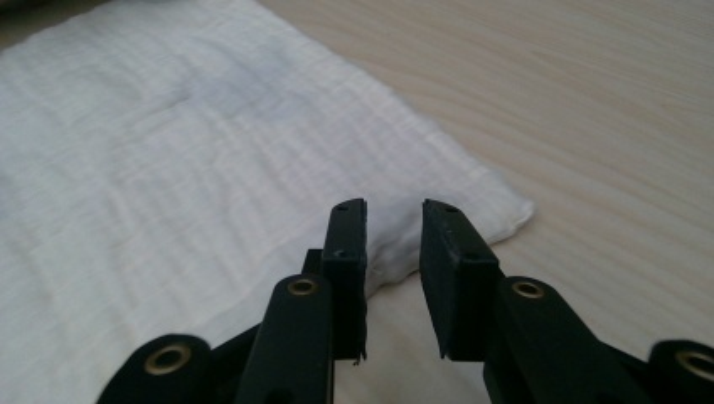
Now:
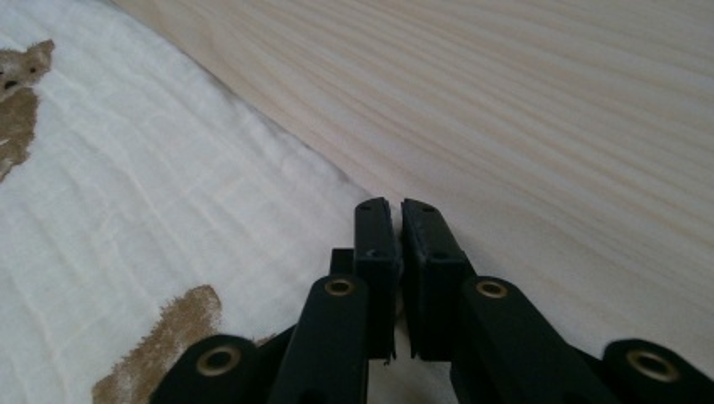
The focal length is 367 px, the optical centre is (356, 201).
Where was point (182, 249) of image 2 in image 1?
hidden
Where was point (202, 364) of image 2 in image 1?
on the gripper
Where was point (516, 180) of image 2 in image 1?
hidden
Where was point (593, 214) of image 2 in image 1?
hidden
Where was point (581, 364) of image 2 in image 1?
on the gripper
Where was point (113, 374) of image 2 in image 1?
out of view
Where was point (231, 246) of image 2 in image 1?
hidden
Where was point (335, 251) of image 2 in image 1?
on the gripper
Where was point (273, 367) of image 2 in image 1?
on the gripper
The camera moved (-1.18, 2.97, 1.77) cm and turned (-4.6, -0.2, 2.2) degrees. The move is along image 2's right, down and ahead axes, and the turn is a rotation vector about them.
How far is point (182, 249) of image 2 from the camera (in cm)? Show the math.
Match in image 1: hidden, so can't triangulate
Depth by eye ~ 11.8 cm
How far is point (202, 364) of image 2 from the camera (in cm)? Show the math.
Match in image 1: it moves with the camera, so can't triangulate
Depth by eye ~ 5.5 cm
